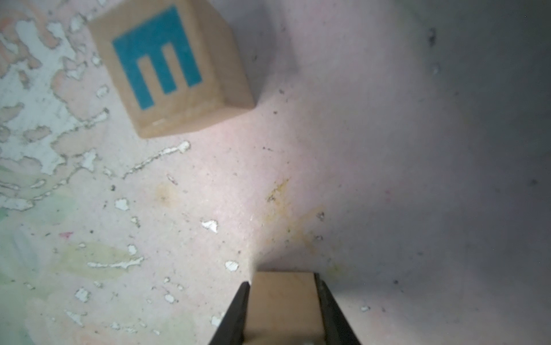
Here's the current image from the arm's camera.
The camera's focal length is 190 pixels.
L/R offset to the block @ (x=284, y=319) from the tips? In mm, please. left by 2 mm
